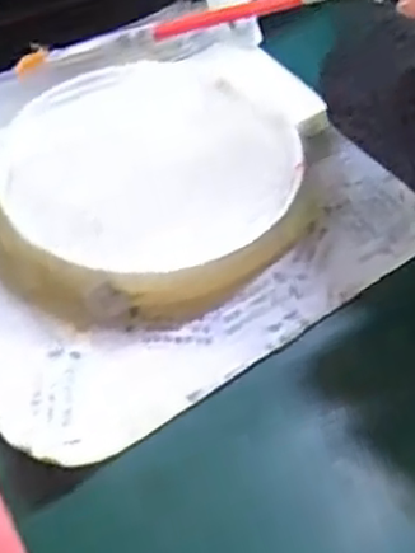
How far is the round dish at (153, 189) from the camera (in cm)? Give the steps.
Endpoints: (0, 189), (313, 189)
Physical size ≈ 13.0 cm
Size in pixels = 313 - 0 = 313 px
Focal length ≈ 880 px
Distance from the camera = focal length · physical size / size in pixels = 880 · 13.0 / 313 = 36.5 cm
